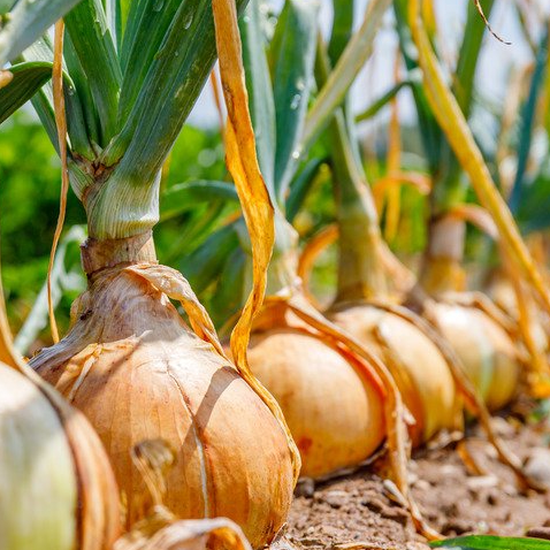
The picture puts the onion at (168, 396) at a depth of 47 centimetres.
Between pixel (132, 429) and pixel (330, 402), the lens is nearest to pixel (132, 429).
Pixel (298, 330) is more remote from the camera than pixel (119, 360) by 15 centimetres.
